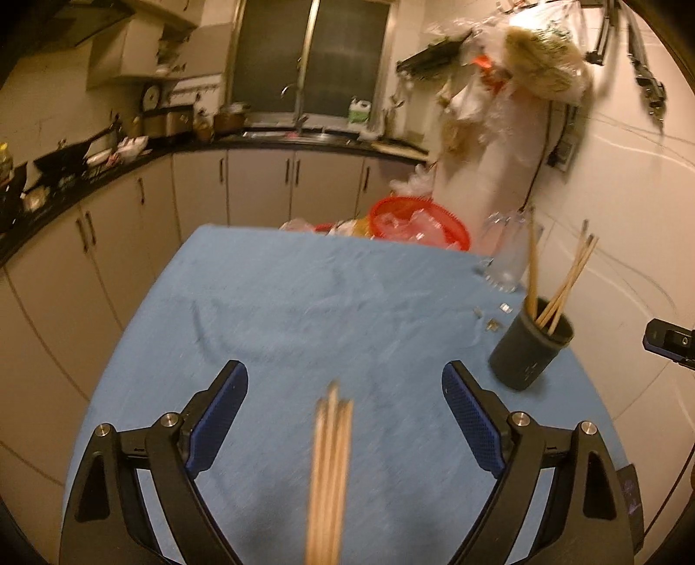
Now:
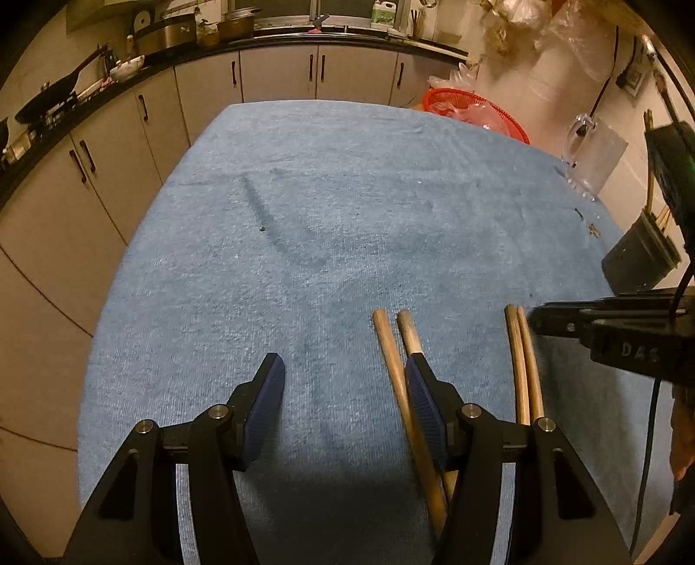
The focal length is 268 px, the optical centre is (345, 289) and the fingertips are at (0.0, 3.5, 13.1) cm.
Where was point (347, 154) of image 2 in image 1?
[266, 286]
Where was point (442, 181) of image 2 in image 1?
[328, 307]
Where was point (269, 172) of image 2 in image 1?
[210, 300]
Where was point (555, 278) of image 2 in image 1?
[408, 378]
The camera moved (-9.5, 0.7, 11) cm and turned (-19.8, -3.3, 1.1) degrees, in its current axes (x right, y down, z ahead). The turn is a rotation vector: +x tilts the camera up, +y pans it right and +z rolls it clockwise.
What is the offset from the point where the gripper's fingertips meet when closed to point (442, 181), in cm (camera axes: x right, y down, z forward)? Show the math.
Match in image 1: (328, 307)
Lens distortion: too large to triangulate
Estimated depth ≈ 22.7 cm
Right of the camera ≈ 9.2 cm
Down from the camera ≈ -10.2 cm
Offset = (right, down, depth) − fingertips = (9.2, -10.2, 22.7) − (0.0, 3.5, 13.1) = (9.2, -13.7, 9.6) cm
If I closed now, would that point be between the fingertips? no
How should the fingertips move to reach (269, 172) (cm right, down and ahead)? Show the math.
Match in image 1: (210, 300)
Lens distortion: too large to triangulate
Estimated depth ≈ 20.7 cm
Right of the camera ≈ -6.5 cm
Down from the camera ≈ -10.0 cm
Offset = (right, down, depth) − fingertips = (-6.5, -10.0, 20.7) − (0.0, 3.5, 13.1) = (-6.5, -13.5, 7.6) cm
If I closed now, would that point be between the fingertips? no
